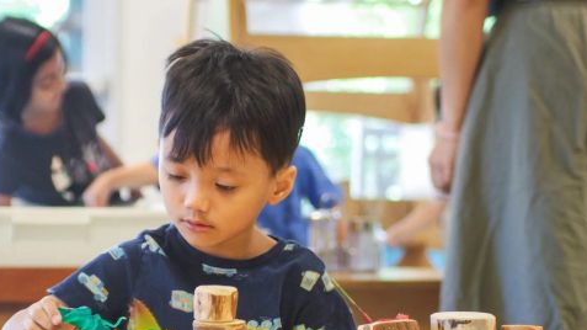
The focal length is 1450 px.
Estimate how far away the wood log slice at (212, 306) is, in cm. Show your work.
Endpoints: (192, 303), (237, 303)
Real size ≈ 3.7 cm
Size in pixels = 237 - 192 = 45 px
Distance = focal length * real size / size in pixels = 1450 * 3.7 / 45 = 119.2 cm
